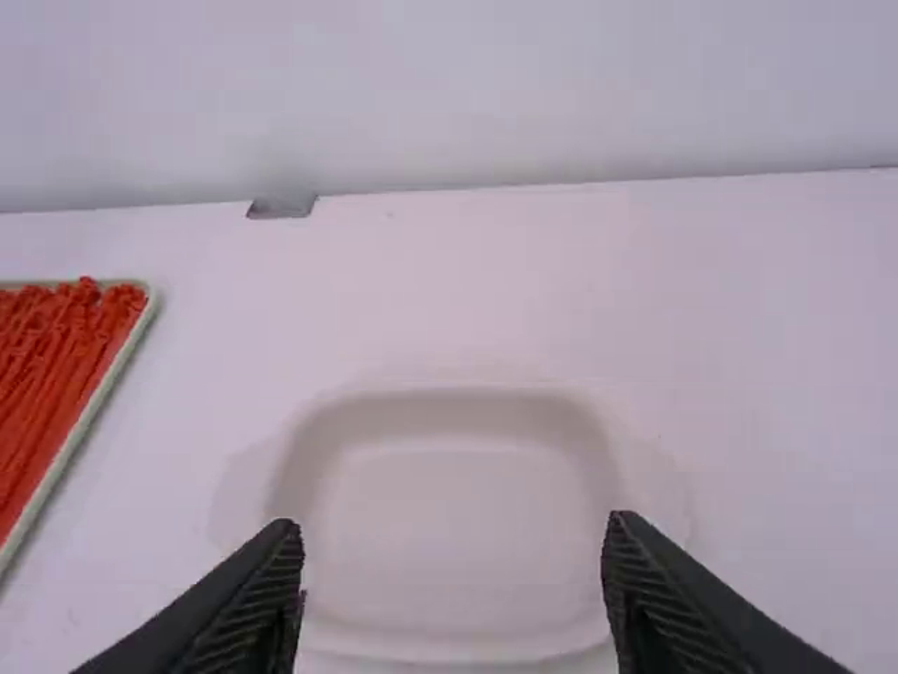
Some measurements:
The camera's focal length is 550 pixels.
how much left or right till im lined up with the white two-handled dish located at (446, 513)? 0.004 metres to the left to line up with the white two-handled dish located at (446, 513).
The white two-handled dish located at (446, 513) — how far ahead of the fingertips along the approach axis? About 0.166 metres along the axis.
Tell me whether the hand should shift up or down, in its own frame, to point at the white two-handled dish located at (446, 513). In the tool frame, pointing straight at the white two-handled dish located at (446, 513) requires the gripper to move down.
